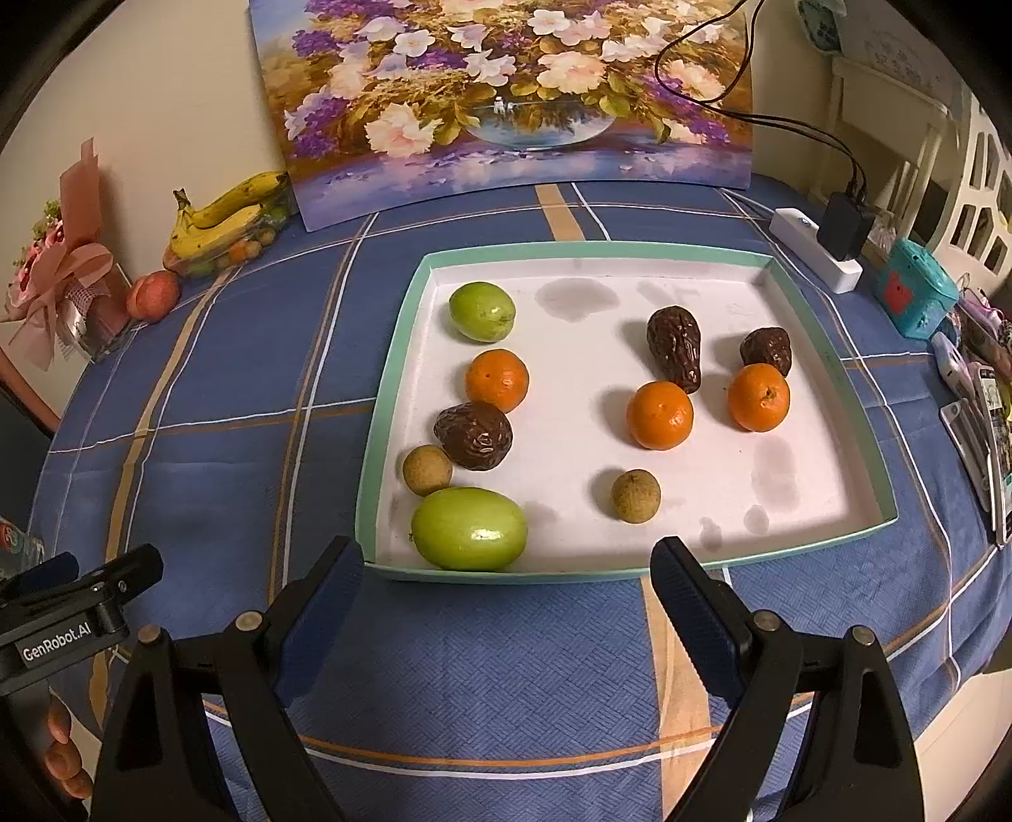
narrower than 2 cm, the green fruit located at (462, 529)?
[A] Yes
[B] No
B
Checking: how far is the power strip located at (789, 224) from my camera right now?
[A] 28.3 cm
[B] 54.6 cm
A
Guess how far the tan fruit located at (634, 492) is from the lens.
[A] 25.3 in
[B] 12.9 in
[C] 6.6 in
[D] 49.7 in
C
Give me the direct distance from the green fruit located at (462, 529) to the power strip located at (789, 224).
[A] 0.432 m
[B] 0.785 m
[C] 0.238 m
A
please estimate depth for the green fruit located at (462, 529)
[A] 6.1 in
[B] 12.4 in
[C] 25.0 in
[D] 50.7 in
A
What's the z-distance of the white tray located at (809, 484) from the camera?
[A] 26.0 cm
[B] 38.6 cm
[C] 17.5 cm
C
